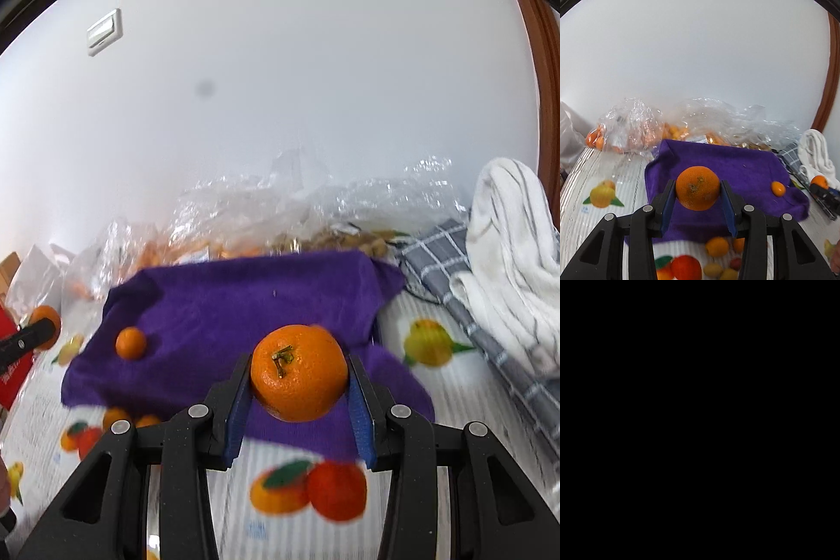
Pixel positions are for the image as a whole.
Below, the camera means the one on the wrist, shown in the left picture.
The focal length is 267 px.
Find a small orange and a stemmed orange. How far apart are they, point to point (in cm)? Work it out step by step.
Small orange: at (131, 343), depth ≈ 25.1 cm
Stemmed orange: at (299, 379), depth ≈ 9.5 cm
Difference across the image ≈ 19.0 cm
Depth difference = 25.1 − 9.5 = 15.6 cm
Total distance = √(difference across the image² + depth difference²) = √(19.0² + 15.6²) = 24.6 cm
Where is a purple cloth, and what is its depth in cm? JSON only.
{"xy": [229, 309], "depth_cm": 31.2}
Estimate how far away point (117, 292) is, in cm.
30.1
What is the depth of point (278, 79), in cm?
29.5
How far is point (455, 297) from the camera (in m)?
0.232
